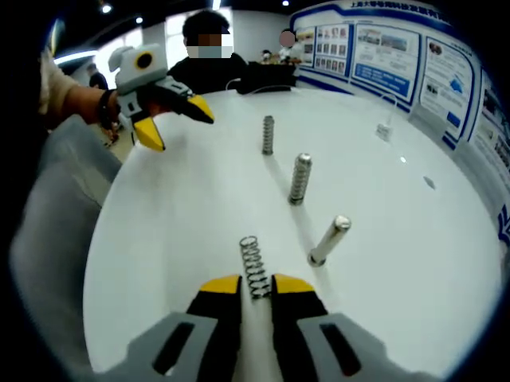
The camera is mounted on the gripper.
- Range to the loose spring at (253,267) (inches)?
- That's 4.8 in.
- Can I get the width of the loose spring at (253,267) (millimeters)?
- 16 mm
